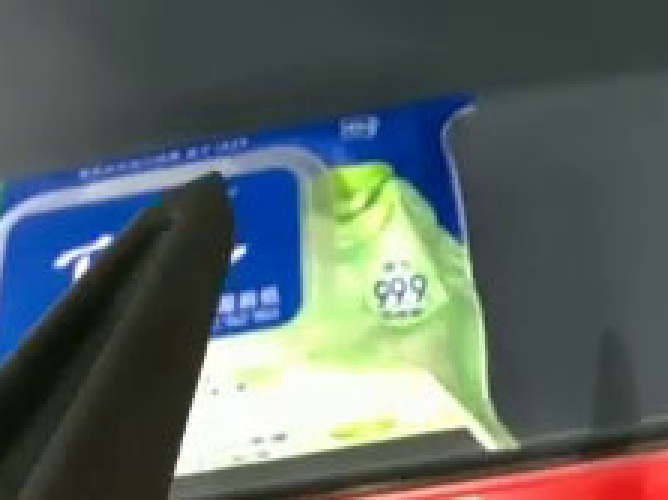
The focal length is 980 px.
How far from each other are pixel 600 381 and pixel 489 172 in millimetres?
91

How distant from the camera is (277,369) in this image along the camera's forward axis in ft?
0.948

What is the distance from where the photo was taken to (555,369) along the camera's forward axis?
0.323 m

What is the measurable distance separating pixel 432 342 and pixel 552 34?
0.158 meters

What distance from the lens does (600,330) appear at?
325mm

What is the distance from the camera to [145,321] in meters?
0.106

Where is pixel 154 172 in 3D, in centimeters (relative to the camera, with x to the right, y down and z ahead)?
(-5.6, -2.5, 33.7)

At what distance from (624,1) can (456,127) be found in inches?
3.44

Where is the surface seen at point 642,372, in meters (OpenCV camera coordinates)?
(0.101, 0.041, 0.315)

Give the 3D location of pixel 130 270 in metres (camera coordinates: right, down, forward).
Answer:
(-0.021, 0.002, 0.110)

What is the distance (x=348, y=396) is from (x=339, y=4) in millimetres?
194

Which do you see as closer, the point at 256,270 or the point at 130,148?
the point at 256,270

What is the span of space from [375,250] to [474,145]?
0.283ft

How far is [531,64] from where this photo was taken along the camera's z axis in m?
0.381

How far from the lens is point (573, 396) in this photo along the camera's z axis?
31.7 centimetres

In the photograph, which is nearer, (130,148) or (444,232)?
(444,232)

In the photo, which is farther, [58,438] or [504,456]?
[504,456]

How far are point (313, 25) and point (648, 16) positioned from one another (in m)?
0.137

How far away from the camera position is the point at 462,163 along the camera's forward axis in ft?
1.209

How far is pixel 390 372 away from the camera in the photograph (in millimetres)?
282

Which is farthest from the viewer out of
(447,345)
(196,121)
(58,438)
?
(196,121)

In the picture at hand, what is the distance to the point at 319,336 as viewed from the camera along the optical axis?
0.950 ft

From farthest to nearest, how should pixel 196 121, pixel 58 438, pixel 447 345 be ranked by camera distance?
pixel 196 121, pixel 447 345, pixel 58 438
